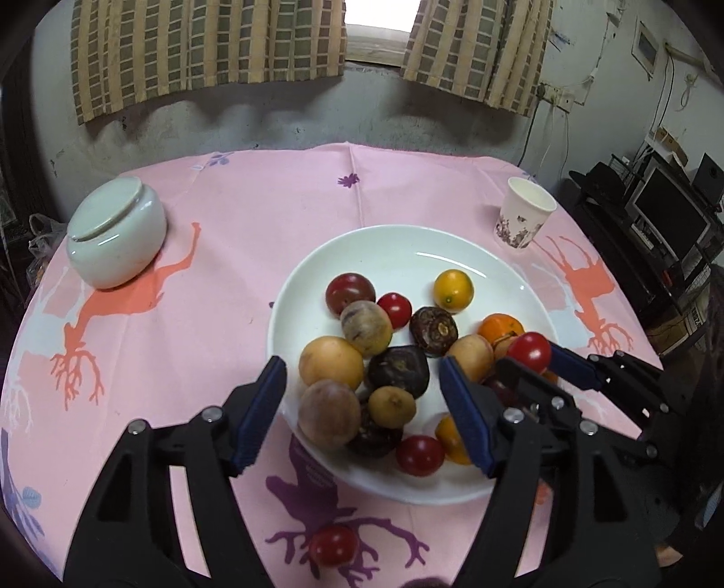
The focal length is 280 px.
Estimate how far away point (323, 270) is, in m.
0.24
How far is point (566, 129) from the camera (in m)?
0.80
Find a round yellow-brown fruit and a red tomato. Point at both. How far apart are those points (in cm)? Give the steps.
Round yellow-brown fruit: pixel (365, 328), depth ~ 18.2 cm
Red tomato: pixel (528, 352), depth ~ 13.6 cm
Difference across the image ~ 9.4 cm
Depth difference = 18.2 - 13.6 = 4.6 cm
Total distance = sqrt(difference across the image**2 + depth difference**2) = sqrt(9.4**2 + 4.6**2) = 10.5 cm
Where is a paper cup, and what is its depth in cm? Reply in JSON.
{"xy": [525, 217], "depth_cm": 28.7}
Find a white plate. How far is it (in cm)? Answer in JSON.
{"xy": [407, 240], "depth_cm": 28.3}
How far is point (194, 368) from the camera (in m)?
0.19
